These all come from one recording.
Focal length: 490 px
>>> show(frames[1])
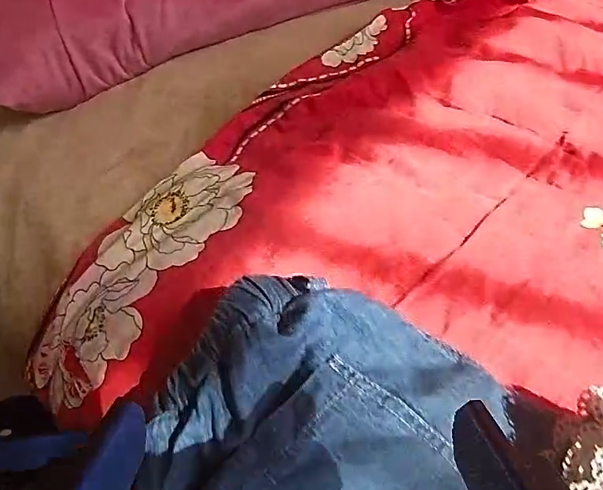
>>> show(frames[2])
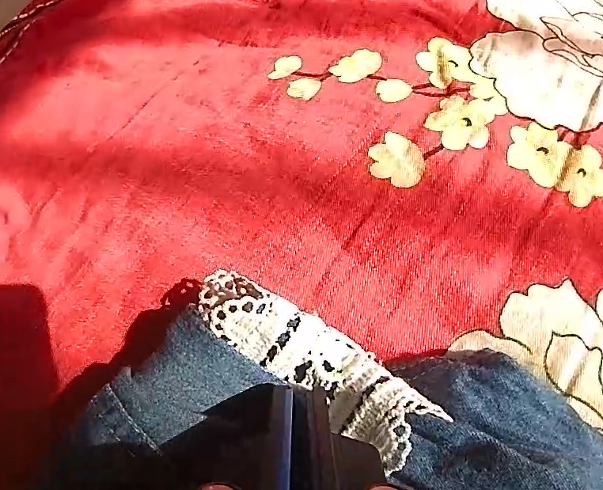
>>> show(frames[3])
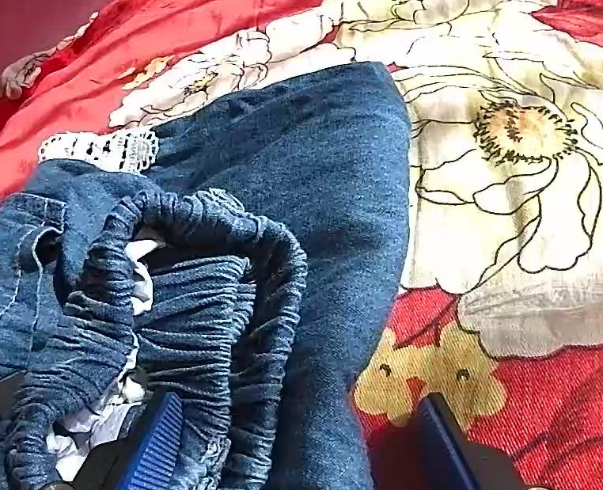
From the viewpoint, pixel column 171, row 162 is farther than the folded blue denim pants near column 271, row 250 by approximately 0.061 meters.
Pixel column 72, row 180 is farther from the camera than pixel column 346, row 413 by 0.070 meters.
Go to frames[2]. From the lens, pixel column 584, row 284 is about 0.138 meters away.
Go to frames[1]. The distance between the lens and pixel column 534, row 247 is 0.246 meters.
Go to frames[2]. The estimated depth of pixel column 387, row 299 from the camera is 0.150 meters.
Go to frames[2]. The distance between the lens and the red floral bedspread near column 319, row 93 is 0.200 meters.
